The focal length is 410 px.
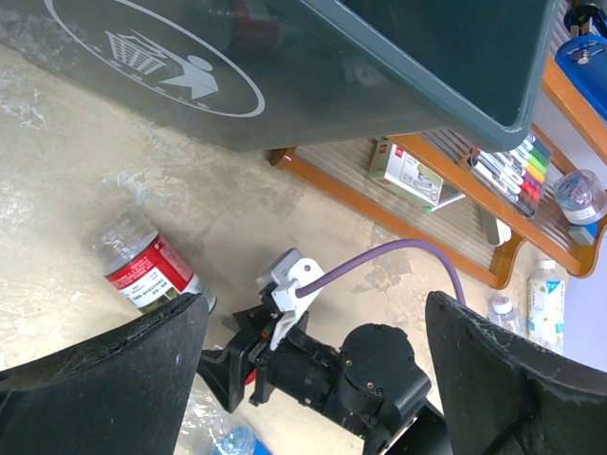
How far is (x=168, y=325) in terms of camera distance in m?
0.115

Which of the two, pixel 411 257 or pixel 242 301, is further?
pixel 411 257

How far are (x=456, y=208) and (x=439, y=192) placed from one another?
0.362 feet

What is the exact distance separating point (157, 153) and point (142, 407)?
0.384 m

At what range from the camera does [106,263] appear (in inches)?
15.09

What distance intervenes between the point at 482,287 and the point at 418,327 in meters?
0.170

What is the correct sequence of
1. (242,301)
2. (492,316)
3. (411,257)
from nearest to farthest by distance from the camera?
(242,301) < (411,257) < (492,316)

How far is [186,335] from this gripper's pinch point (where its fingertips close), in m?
0.046

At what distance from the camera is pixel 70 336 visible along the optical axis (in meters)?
0.411

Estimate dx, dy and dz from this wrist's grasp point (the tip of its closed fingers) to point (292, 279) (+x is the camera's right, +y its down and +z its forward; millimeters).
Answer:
(-13, 17, 187)

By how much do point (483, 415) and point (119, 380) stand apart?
0.081 m

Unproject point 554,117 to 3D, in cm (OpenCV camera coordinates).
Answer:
(32.2, -14.2, 49.8)

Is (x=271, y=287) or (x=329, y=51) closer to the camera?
(x=329, y=51)

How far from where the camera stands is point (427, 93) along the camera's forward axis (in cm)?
16.7

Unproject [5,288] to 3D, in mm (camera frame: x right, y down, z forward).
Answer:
(-267, 55, 386)

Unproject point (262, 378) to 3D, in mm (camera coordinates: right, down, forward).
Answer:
(-36, 135, 367)

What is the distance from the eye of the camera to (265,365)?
0.355m

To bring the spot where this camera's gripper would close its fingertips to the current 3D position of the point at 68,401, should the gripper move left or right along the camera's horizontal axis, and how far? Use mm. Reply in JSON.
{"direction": "left", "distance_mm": 46}

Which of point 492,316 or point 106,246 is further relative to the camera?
point 492,316

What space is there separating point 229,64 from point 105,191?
0.846 feet

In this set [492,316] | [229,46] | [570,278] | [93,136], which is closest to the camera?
[229,46]

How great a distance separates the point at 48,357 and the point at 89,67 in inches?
12.02

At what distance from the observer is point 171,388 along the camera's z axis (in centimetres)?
11.7

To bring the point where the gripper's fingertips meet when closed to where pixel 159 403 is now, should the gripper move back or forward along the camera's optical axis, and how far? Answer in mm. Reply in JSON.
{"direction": "back", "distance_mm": 38}

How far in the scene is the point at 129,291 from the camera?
0.387m

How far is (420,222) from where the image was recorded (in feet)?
2.089

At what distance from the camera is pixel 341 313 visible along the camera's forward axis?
57.2 cm
